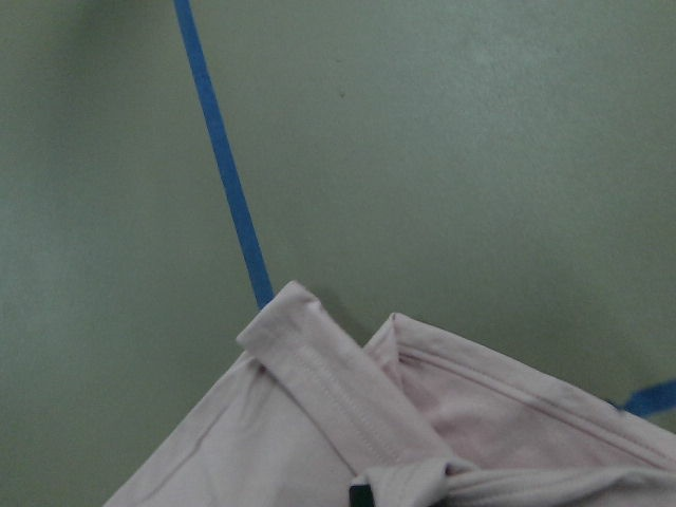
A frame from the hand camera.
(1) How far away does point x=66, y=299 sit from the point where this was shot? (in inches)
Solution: 11.1 inches.
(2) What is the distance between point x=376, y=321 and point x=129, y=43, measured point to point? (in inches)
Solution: Close to 9.5 inches.
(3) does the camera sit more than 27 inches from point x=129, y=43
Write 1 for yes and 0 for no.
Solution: 0
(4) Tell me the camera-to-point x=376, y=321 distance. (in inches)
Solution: Looks like 9.1 inches.
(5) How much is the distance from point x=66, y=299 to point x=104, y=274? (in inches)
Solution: Around 1.1 inches.
